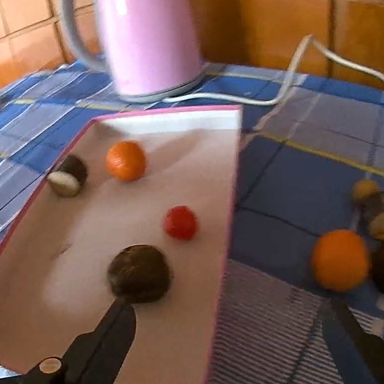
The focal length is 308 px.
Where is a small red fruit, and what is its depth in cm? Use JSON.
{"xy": [181, 221], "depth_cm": 21.3}
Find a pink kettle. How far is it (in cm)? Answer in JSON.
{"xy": [148, 26], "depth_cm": 34.0}
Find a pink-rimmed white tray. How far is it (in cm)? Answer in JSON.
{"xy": [185, 370], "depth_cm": 15.9}
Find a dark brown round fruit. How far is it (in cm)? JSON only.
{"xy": [140, 273], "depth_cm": 18.0}
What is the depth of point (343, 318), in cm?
9.3
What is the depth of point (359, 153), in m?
0.30
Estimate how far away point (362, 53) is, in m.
0.39
